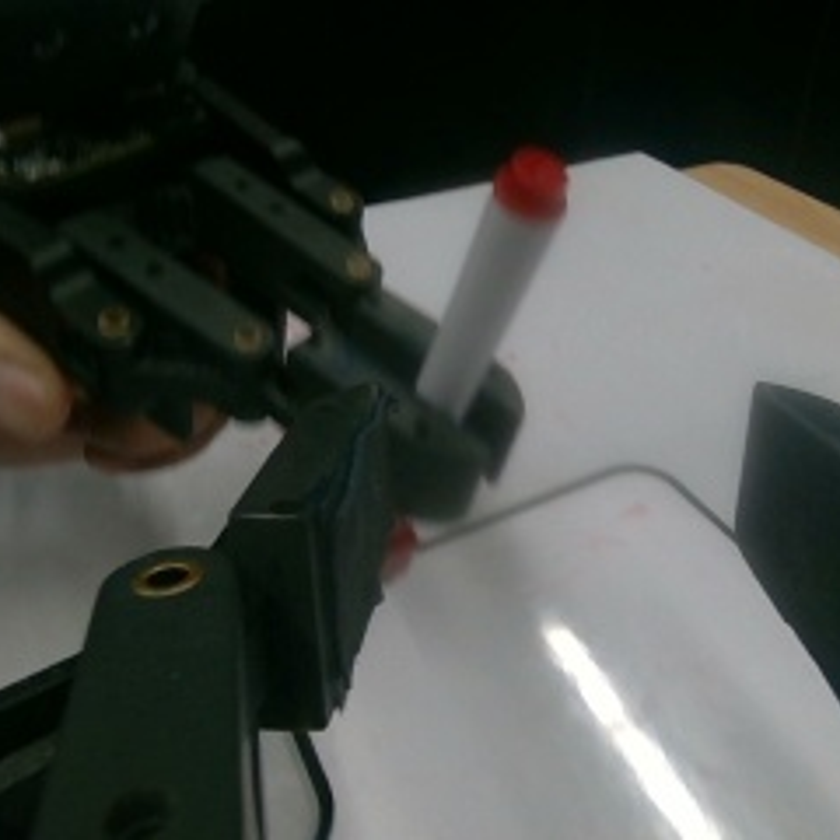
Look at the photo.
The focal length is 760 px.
1. How broad is the white marker? (Unit: cm) Just the number.
1.0
2. How much distance separates the camera from the white marker? (Unit: cm) Just the number.
11.7
